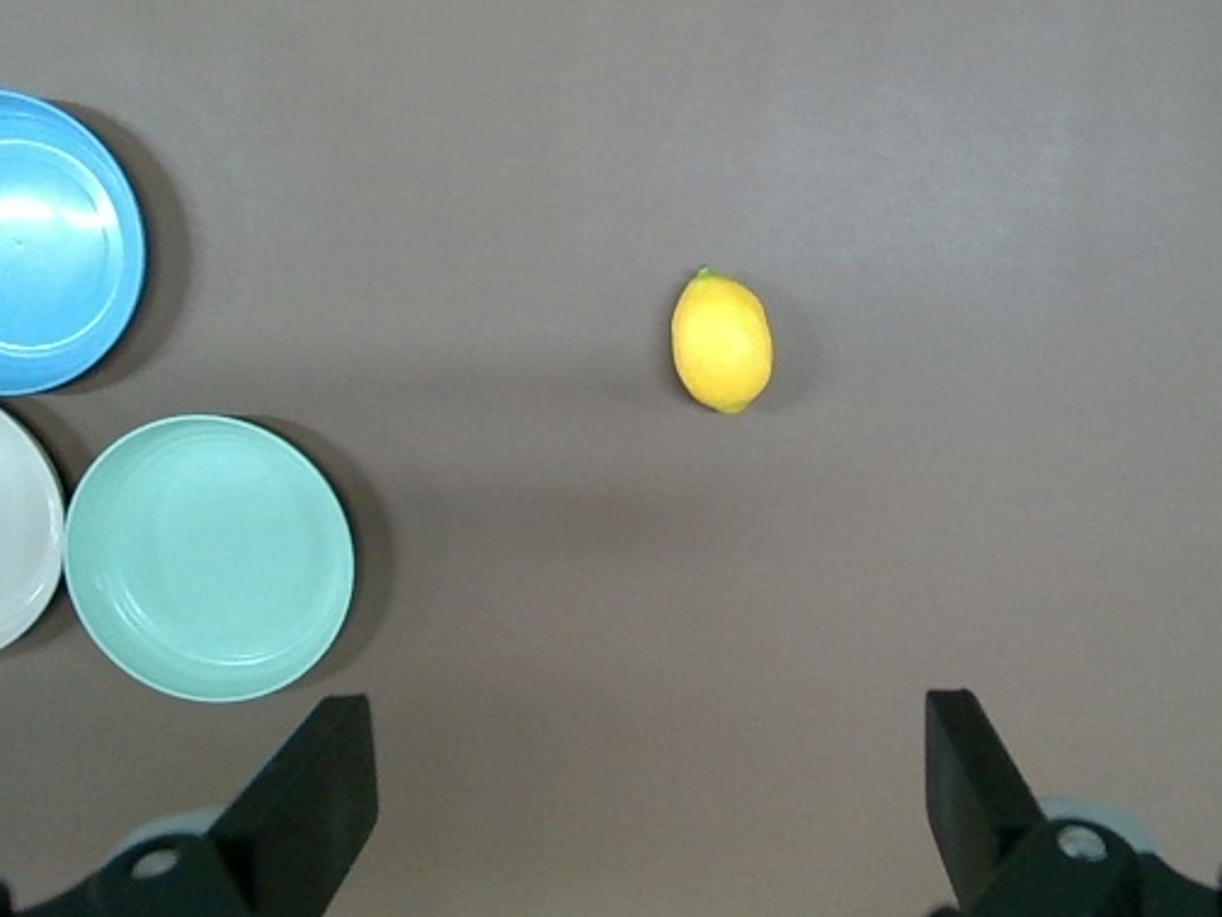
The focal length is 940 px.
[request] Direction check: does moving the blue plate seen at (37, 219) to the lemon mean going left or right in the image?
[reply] right
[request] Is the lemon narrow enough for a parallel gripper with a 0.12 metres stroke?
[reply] yes
